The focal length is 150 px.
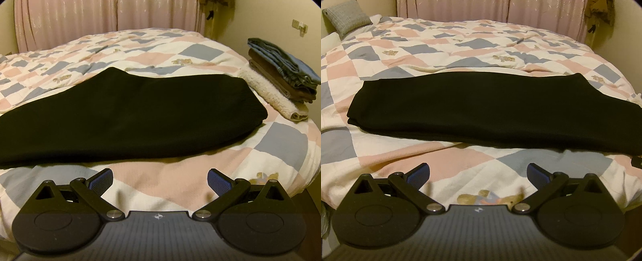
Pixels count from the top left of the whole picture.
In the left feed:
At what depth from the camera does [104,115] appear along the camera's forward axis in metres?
0.26

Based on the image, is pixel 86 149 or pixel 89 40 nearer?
pixel 86 149

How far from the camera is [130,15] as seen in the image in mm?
1365

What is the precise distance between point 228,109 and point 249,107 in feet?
0.17

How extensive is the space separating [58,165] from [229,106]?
33.2 centimetres

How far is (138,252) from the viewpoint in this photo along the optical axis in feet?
0.12

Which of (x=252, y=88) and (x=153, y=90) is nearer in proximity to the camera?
(x=153, y=90)

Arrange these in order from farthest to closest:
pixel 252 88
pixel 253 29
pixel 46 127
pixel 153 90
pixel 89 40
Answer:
pixel 253 29 > pixel 89 40 > pixel 252 88 > pixel 153 90 > pixel 46 127

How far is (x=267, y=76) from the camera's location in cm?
36.4

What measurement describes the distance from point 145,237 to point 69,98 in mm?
344

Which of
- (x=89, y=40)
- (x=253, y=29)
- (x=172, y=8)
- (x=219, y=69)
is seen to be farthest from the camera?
(x=172, y=8)

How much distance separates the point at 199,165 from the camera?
210mm

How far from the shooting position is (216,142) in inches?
9.19

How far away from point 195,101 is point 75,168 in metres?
0.25

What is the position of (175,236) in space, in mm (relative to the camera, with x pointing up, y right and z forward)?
(-36, 6, 45)

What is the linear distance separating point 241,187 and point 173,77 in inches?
12.29

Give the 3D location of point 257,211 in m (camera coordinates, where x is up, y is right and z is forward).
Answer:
(-0.034, 0.044, 0.051)

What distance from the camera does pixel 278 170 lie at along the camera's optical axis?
0.633 ft

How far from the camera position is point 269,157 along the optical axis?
20.5 cm

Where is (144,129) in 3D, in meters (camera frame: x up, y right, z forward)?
(0.011, -0.023, 0.236)

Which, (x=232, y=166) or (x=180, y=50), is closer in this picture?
(x=232, y=166)

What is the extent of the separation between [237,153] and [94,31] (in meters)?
2.01

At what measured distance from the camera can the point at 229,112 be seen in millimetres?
274
